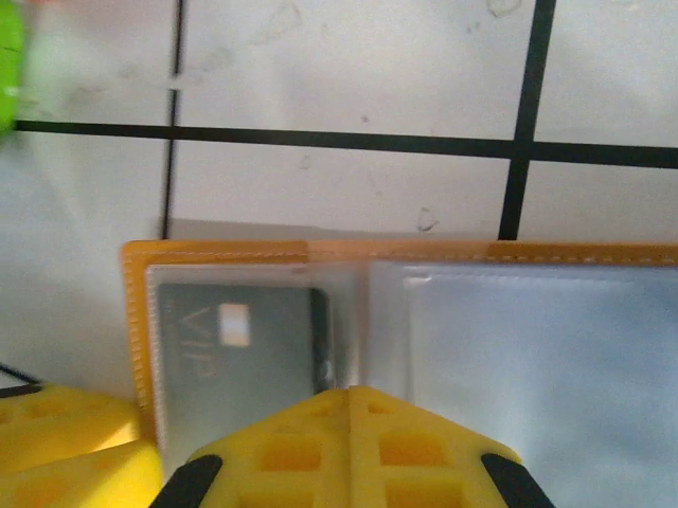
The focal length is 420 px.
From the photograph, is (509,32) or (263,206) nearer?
(509,32)

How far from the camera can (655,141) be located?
7.9cm

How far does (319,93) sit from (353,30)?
1.7cm

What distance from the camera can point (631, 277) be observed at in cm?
7.6

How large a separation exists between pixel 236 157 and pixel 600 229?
92 mm

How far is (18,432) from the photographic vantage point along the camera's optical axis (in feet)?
0.385

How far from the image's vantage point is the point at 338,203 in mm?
107

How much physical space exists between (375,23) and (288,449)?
3.75 inches

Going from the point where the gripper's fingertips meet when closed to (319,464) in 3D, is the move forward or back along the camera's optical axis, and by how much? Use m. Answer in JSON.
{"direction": "back", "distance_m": 0.030}

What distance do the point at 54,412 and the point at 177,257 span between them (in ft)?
0.216

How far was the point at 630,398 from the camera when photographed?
76 mm

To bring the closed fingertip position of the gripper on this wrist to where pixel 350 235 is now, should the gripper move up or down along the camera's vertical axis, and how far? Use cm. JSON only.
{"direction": "up", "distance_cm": 4.0}

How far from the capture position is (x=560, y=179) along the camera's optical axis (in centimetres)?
8.6

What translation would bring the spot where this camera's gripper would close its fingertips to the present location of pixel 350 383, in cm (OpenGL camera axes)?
(0.1, 0.4, -0.7)

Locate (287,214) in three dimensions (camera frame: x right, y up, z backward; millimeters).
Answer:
(-14, 12, -113)

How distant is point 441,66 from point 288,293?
6.4 centimetres

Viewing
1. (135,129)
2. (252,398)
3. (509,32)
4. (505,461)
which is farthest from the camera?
(135,129)

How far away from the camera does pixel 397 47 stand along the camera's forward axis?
98 mm

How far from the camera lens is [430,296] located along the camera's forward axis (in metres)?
0.092

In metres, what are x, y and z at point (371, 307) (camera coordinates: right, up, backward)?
(0.008, -0.011, -0.098)

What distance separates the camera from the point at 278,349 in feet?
0.344

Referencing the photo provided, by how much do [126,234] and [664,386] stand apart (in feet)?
0.484

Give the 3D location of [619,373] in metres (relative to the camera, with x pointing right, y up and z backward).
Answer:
(0.052, -0.021, -0.077)

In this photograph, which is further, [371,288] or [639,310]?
[371,288]

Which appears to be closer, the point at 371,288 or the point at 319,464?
the point at 319,464

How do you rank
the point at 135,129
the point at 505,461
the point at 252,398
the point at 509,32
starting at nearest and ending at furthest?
the point at 505,461 < the point at 509,32 < the point at 252,398 < the point at 135,129

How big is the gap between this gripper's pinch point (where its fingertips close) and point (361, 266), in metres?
0.033
